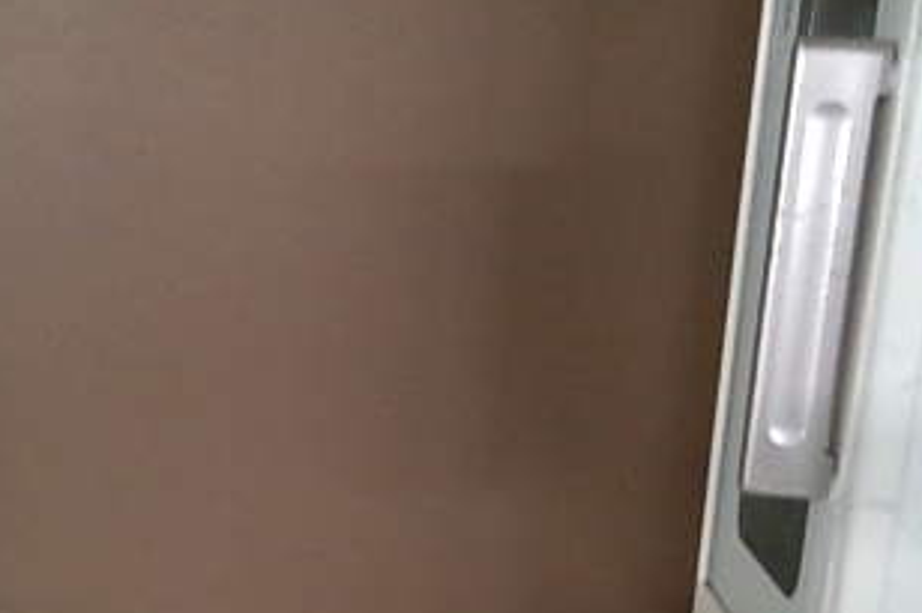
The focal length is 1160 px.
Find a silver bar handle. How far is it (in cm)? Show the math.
Position in the image: (839, 76)
Endpoints: (779, 493), (846, 41)
Apparent size = sqrt((846 - 779)^2 + (493 - 41)^2) = 457 px
Real size ≈ 13.1 cm
Distance = focal length * real size / apparent size = 1160 * 13.1 / 457 = 33.3 cm
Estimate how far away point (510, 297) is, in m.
0.529
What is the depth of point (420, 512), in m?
0.554
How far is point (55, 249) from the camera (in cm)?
52.5
